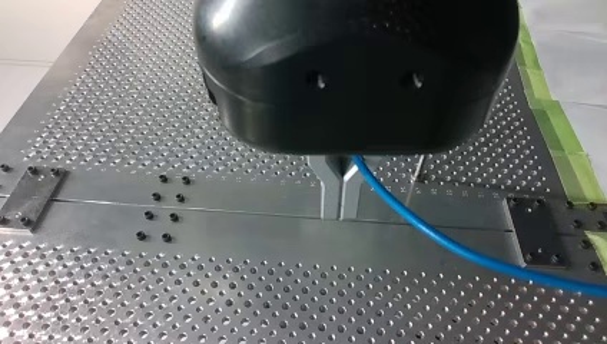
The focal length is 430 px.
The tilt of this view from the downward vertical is 43 deg.
